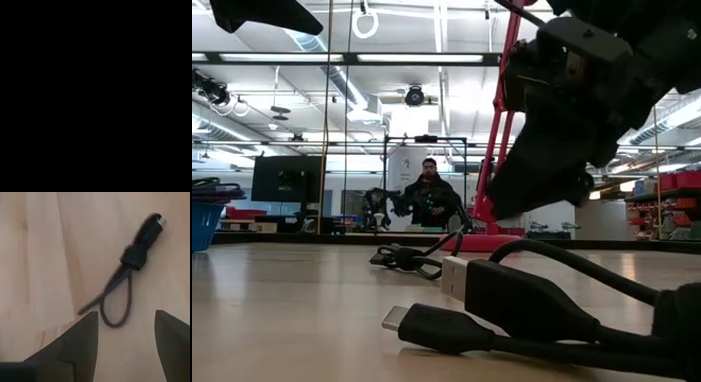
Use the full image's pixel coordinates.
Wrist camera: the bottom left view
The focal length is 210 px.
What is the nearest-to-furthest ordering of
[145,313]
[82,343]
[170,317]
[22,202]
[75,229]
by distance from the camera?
[82,343] < [170,317] < [145,313] < [75,229] < [22,202]

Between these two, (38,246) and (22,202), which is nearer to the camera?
(38,246)

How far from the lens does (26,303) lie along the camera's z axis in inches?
8.35

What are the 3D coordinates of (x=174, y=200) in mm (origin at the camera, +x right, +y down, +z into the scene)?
(74, -80, 185)

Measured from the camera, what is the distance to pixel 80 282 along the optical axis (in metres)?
0.193

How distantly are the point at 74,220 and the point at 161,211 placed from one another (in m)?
0.094

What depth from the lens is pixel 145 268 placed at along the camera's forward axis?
17.1 cm

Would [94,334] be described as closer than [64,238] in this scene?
Yes

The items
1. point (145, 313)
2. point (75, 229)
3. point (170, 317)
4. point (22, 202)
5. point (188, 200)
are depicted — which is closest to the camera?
point (170, 317)

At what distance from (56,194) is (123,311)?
0.584 feet

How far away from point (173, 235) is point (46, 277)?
12.9cm

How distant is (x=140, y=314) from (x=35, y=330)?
98 millimetres

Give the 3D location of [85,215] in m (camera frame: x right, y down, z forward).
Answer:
(-0.010, -0.077, 0.224)

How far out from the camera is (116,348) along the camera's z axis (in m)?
0.157

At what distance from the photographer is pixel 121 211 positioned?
205 mm

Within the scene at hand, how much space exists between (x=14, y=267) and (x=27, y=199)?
104 millimetres

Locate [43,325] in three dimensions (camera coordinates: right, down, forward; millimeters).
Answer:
(-48, 35, 193)

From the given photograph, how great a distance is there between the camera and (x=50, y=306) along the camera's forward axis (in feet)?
0.650

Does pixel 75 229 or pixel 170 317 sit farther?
pixel 75 229

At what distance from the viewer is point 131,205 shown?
8.00 inches

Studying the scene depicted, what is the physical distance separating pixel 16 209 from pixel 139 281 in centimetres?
20.8

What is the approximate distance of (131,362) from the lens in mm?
149

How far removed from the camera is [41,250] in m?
0.232
